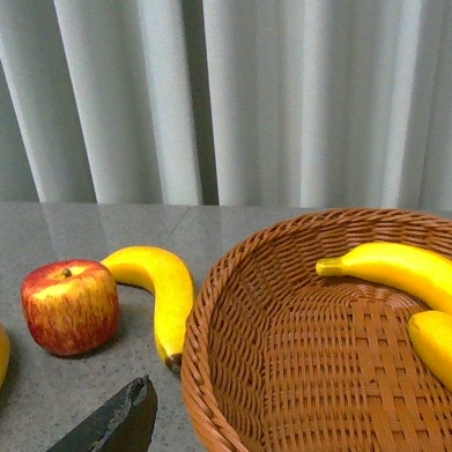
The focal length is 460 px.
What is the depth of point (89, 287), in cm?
34.2
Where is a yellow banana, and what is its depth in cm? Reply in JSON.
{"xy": [424, 274], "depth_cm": 38.2}
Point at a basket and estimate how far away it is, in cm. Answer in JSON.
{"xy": [315, 404], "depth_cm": 29.7}
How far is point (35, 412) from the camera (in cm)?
30.5
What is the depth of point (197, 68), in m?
0.57
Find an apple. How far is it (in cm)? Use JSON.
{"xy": [67, 295], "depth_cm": 33.1}
